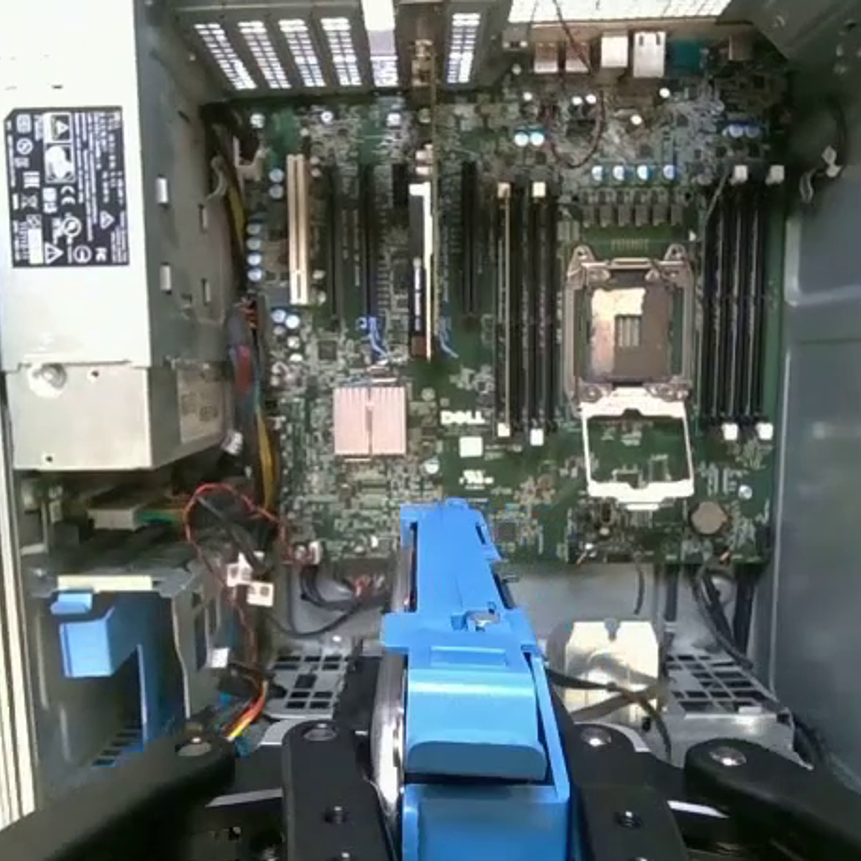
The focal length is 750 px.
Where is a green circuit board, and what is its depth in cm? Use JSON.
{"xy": [604, 149], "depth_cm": 43.7}
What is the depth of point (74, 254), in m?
0.312
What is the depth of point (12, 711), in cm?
33.9
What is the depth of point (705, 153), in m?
0.436
